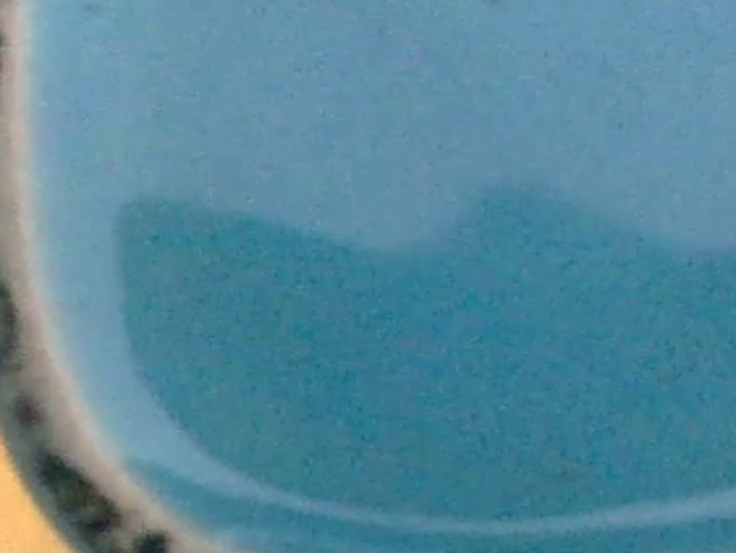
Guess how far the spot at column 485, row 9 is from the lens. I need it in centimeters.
7.1 cm
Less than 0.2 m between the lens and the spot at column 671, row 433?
yes
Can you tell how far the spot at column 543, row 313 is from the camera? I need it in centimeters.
6.6 cm
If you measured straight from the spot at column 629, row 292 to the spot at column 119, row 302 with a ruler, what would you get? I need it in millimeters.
33 mm
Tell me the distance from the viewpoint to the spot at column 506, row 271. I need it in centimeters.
6.7 cm
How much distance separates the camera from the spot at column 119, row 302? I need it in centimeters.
6.6 cm
